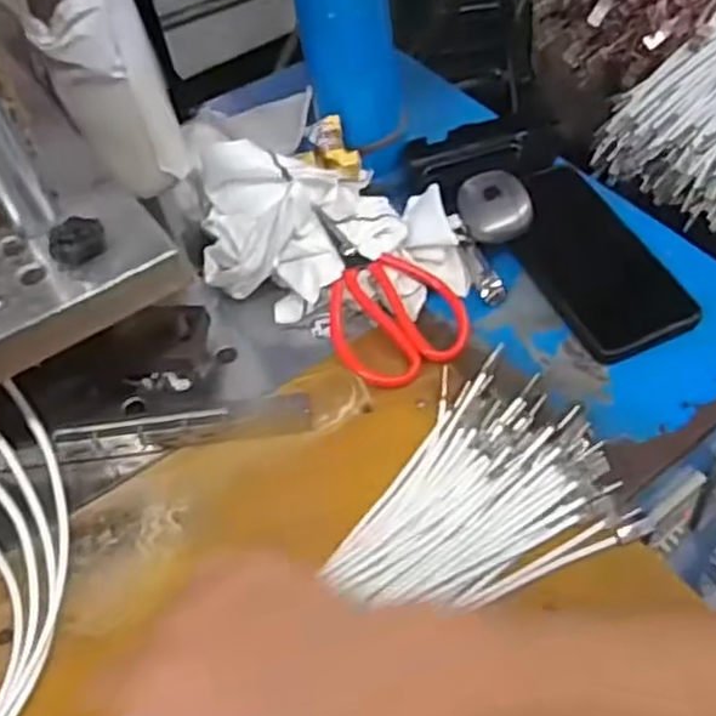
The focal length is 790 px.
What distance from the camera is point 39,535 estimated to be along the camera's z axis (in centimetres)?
41.7

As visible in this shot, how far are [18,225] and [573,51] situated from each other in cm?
53.6

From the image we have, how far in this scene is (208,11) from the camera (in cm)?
154.2

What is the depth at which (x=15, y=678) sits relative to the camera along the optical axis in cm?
38.7

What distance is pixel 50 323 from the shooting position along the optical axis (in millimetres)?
378

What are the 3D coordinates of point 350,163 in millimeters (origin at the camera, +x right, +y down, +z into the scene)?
(-2, -123, 496)

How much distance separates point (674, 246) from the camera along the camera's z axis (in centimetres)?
50.3

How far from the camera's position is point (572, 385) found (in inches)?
17.74

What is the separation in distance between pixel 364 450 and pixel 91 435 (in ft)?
0.488

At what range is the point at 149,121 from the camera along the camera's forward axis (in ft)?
1.499

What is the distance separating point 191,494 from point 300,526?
63 millimetres

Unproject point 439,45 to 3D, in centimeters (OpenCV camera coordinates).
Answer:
(20.8, -76.1, 188.8)

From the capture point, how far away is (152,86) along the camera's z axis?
451mm

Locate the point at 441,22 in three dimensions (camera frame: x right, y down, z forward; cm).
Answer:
(20.8, -80.4, 185.5)

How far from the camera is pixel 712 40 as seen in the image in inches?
23.74
